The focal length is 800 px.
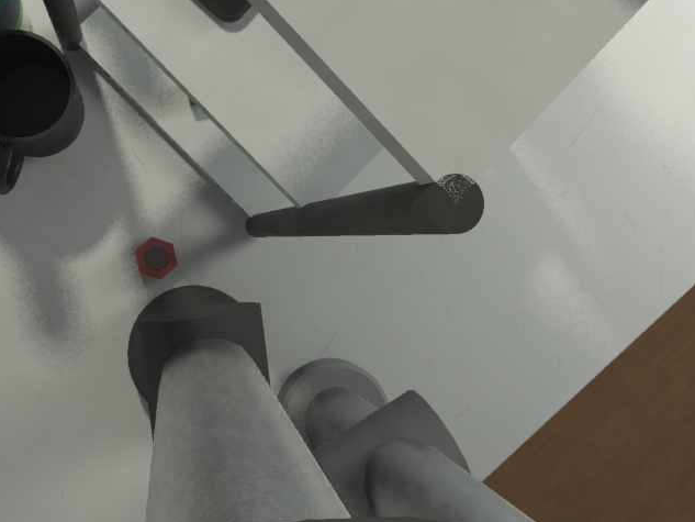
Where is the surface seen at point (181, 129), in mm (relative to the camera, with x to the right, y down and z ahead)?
(-139, -111, 665)

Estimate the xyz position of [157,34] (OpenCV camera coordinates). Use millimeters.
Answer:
(-108, -129, 449)

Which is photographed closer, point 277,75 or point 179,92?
point 277,75

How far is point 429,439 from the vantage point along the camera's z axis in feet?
1.69

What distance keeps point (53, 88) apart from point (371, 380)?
14.31 inches

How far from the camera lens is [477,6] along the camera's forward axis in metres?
0.27

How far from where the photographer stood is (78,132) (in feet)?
2.13

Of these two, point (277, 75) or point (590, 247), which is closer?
point (277, 75)

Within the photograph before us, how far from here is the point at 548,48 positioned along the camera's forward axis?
0.27 m

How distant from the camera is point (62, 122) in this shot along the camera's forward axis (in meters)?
0.55

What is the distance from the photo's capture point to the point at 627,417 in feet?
5.50

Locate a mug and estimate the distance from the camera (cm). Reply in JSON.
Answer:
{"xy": [20, 99], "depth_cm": 64.1}

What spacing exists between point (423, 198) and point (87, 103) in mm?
473

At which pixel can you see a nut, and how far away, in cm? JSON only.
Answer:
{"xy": [165, 269], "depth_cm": 66.2}

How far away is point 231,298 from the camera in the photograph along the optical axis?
662mm

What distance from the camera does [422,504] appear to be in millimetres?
424

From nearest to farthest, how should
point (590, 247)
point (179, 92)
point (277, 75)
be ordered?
point (277, 75) < point (179, 92) < point (590, 247)

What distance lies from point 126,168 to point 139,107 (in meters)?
0.05

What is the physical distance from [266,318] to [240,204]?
0.338 feet
